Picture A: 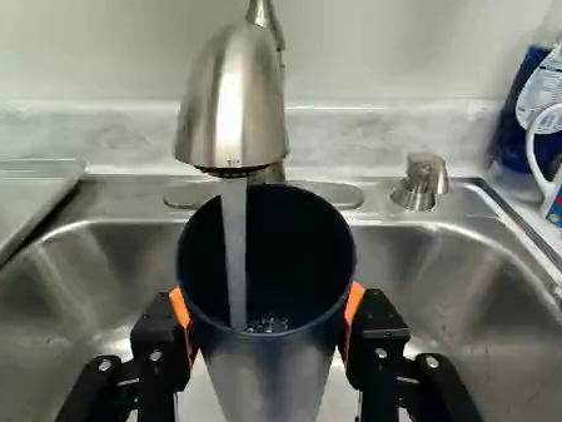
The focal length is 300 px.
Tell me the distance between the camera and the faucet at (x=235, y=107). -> 126 millimeters
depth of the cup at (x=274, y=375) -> 110 millimeters
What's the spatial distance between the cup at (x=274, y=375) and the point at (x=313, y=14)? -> 402 millimeters
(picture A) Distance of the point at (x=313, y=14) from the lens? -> 375 millimeters
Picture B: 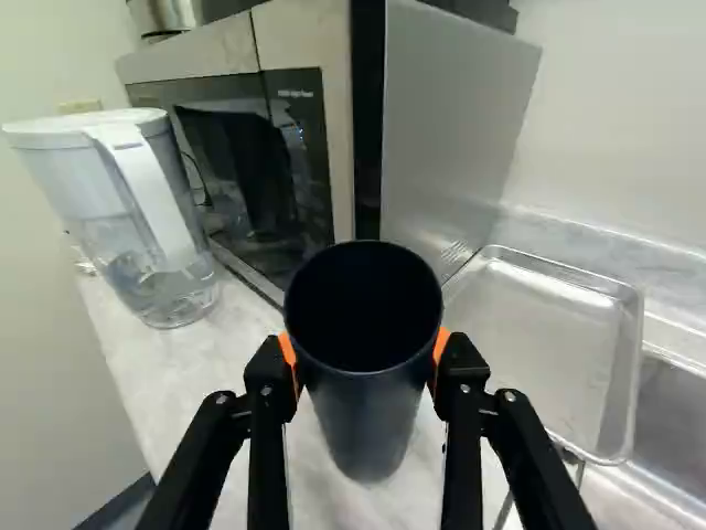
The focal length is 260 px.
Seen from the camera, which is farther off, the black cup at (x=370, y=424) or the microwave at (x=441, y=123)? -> the microwave
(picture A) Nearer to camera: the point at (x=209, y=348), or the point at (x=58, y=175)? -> the point at (x=209, y=348)
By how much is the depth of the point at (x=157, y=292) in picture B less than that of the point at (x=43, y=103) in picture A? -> 61 millimeters
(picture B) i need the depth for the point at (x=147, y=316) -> 366 millimeters
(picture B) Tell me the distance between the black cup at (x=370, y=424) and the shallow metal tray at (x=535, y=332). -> 336 millimeters
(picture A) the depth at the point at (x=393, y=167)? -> 460 millimeters
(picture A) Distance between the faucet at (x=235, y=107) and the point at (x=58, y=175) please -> 420 millimeters
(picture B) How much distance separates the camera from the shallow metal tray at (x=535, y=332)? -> 362 millimeters
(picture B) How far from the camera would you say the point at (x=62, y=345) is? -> 608 millimeters
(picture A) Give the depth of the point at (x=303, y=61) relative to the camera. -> 406 millimeters
